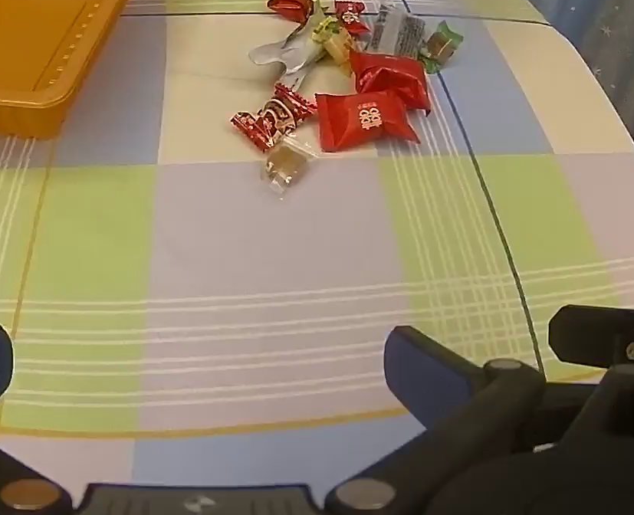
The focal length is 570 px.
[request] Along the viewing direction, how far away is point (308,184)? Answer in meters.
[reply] Maybe 0.356 meters.
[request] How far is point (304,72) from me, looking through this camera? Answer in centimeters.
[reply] Its depth is about 41.0 centimeters.
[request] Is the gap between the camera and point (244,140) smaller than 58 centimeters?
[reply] yes
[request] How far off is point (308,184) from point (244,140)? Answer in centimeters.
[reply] Just about 5.4 centimeters.
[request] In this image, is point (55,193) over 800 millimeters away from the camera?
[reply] no
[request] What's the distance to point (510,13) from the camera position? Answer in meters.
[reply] It's about 0.516 meters away.
